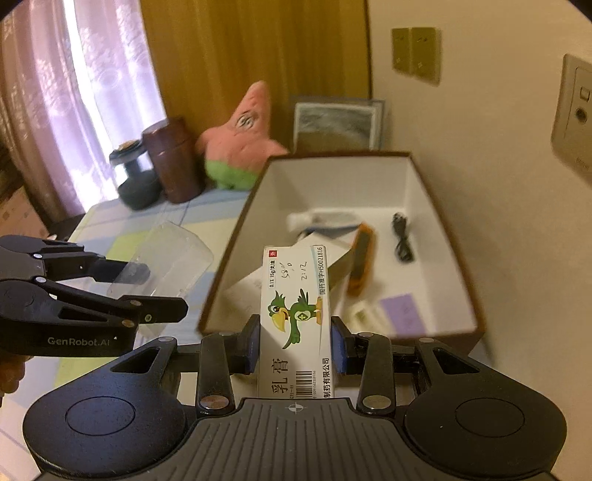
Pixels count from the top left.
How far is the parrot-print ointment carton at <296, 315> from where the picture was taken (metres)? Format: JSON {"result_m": 0.13}
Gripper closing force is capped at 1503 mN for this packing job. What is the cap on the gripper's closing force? The closing force is capped at 1503 mN.
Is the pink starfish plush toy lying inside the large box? No, it's behind the box.
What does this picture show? A black gripper holds a white carton printed with green parrots in front of an open box of small items, on a table with a plush starfish, two dark containers and a framed picture behind.
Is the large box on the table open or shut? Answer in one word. Open
